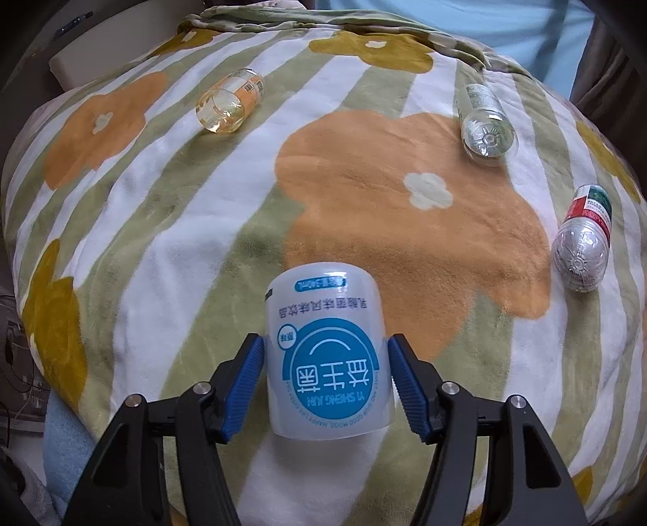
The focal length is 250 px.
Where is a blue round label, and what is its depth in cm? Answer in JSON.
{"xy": [327, 356], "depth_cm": 9.4}
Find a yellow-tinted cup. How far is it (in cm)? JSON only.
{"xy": [228, 101], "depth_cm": 20.2}
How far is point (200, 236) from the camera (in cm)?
16.9
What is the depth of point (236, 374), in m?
0.08
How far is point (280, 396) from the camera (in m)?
0.10
